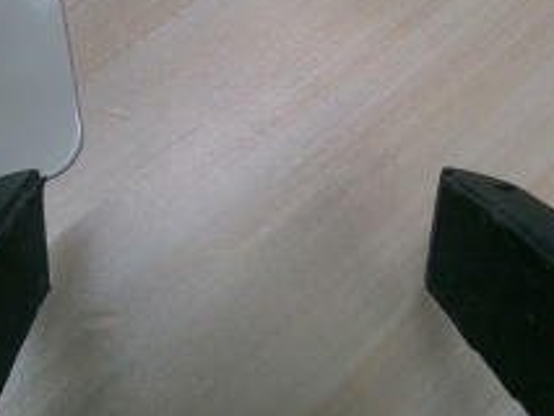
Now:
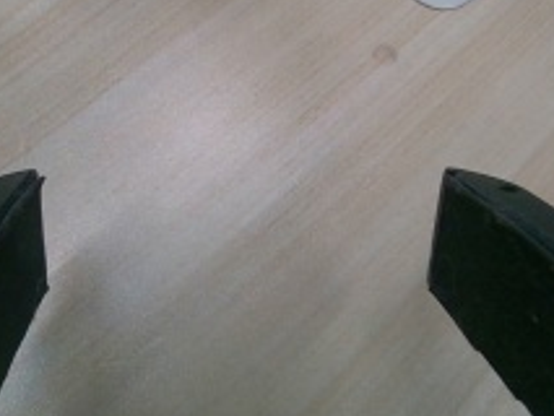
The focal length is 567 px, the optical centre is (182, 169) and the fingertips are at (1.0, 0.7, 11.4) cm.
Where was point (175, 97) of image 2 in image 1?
[275, 0]
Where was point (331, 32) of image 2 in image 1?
out of view
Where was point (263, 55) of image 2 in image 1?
out of view
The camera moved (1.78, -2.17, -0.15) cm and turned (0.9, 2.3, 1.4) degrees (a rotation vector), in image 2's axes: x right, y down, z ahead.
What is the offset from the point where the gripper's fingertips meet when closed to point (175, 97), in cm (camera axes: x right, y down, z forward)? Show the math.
Match in image 1: (275, 0)
Lens distortion: small
Without the rotation = (275, 0) rotated by (-0.9, -2.3, -1.4) degrees = (247, 9)
Parallax in y = 9 - 97 = -88 px
Pixels from centre = 9 - 169 = -160 px
Depth = (focal length × move down - pixels from centre × move ahead) / parallax = (567 × (-2.17) - (-160) × (-0.15)) / (-88) = (-1230.39 - 24) / (-88) = -1254.39 / (-88) = 14.3 cm
Right of the camera = (x - centre x) × depth / focal length = (175 - 182) × 14.3 / 567 = -0.2 cm
Down from the camera = (y - centre y) × depth / focal length = (97 - 169) × 14.3 / 567 = -1.8 cm
From the fingertips = (right, down, depth) - fingertips = (-0.2, -1.8, 14.3) - (1.0, 0.7, 11.4) = (-1.2, -2.5, 2.9) cm
Between the fingers? no
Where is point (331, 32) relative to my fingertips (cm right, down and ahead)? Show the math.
Match in image 1: out of view, so can't triangulate
Depth by eye ≈ 14.9 cm
Right of the camera = (x - centre x) × depth / focal length = (331 - 182) × 14.9 / 567 = 3.9 cm
Down from the camera = (y - centre y) × depth / focal length = (32 - 169) × 14.9 / 567 = -3.6 cm
From the fingertips = (right, down, depth) - fingertips = (3.9, -3.6, 14.9) - (1.0, 0.7, 11.4) = (2.9, -4.3, 3.5) cm
Between the fingers? no
